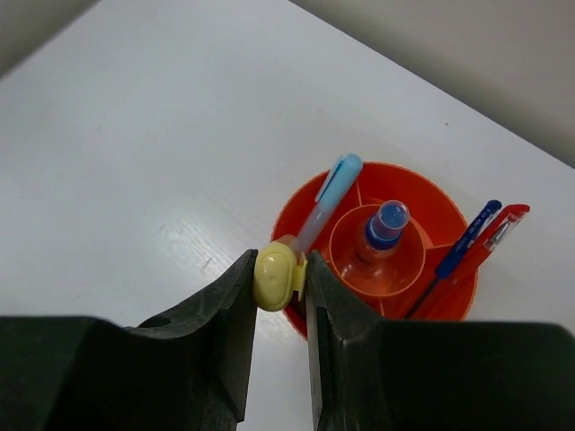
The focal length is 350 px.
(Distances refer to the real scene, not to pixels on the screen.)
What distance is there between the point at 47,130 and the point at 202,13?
0.791 feet

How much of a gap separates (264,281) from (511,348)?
9.0 cm

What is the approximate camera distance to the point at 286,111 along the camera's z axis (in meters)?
0.402

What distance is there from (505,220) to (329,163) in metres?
0.194

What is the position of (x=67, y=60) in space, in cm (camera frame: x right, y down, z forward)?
(-29.0, -19.4, 44.4)

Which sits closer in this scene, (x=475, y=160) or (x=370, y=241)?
(x=370, y=241)

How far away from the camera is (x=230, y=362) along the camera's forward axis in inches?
3.55

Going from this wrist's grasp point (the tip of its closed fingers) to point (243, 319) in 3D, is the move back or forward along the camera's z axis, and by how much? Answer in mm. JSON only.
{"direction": "back", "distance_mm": 41}

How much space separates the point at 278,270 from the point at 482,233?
0.172 meters

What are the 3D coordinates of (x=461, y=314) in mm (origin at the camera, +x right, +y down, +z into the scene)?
(112, 69, 237)

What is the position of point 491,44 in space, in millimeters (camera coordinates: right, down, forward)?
(191, -164, 340)

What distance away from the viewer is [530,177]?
1.186 ft

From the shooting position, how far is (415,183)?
0.271 metres

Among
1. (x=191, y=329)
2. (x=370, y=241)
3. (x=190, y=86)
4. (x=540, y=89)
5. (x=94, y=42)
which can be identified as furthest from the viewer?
(x=94, y=42)

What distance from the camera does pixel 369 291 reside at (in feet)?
0.798

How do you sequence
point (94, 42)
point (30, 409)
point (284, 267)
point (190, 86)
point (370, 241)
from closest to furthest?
point (30, 409), point (284, 267), point (370, 241), point (190, 86), point (94, 42)

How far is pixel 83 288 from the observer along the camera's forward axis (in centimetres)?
35.1

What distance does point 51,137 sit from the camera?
1.343ft

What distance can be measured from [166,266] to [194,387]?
12.33 inches

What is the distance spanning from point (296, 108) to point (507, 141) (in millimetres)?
232

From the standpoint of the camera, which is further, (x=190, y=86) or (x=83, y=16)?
(x=83, y=16)

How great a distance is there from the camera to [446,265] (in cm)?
24.9

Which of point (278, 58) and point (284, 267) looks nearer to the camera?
point (284, 267)

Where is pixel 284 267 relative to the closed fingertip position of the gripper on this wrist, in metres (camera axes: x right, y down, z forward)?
(0.002, -0.001, -0.032)

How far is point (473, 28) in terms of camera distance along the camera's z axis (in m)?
0.338

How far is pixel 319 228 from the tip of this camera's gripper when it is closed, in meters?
0.130

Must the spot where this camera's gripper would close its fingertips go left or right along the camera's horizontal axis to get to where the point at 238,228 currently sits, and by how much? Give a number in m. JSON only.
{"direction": "left", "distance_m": 0.052}
